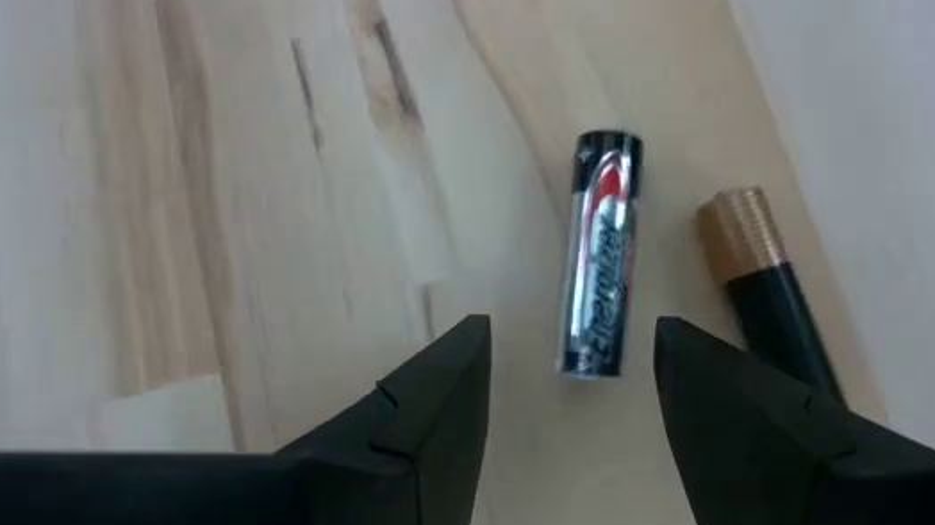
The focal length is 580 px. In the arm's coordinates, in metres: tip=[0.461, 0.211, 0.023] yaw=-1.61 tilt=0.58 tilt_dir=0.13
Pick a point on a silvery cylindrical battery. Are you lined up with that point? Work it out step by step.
Silvery cylindrical battery: pixel (607, 159)
Where the gripper would land: (572, 337)
Offset right in the picture ≈ 0.008 m
Offset up in the picture ≈ 0.035 m
Picture right, in the arm's axes = (cos(yaw), sin(yaw)) = (cos(-1.61), sin(-1.61)) = (-0.039, -0.999)
Picture up, in the arm's axes = (-sin(yaw), cos(yaw)) = (0.999, -0.039)
Move = offset right × picture right + offset up × picture up = 0.008 × (-0.039, -0.999) + 0.035 × (0.999, -0.039) = (0.035, -0.009) m
Target = tip + move = (0.461, 0.211) + (0.035, -0.009) = (0.496, 0.202) m
Distance to move = √(0.035² + (-0.009)²) = 0.036 m
Lined up (within 0.02 m)? 0.036 ≥ 0.02, so no
